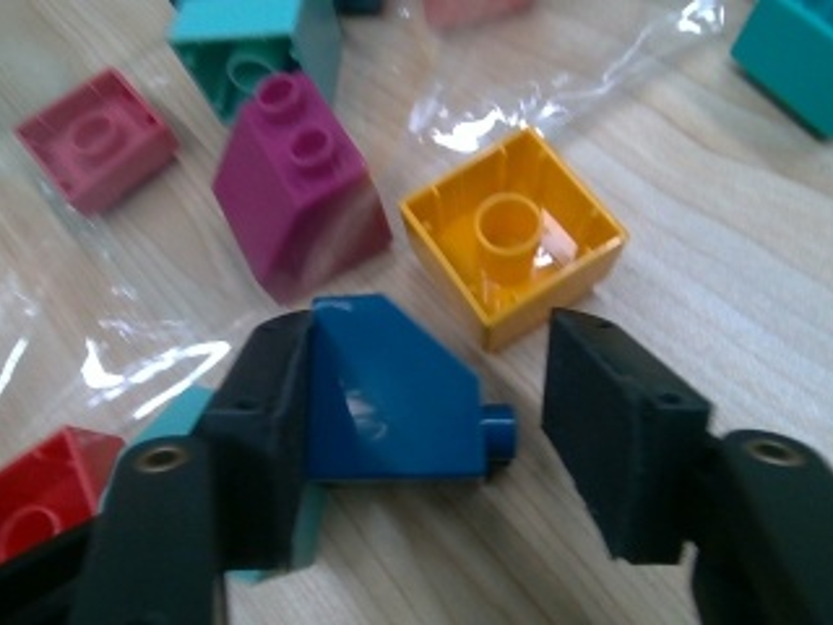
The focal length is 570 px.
Tell me how far into the scene the pink brick at column 97, row 136 sits, measured from the camera. Answer in metres. Number only.
0.153
the depth at the upturned yellow brick at column 514, row 235? Answer in metres. Number only.
0.117
I'm curious how wide the pink brick at column 97, row 136 is. Answer in metres. Number only.
0.032
Next: the blue sloped brick at column 391, row 391 or the magenta sloped brick at column 303, row 199, which is closer to the camera?
blue sloped brick
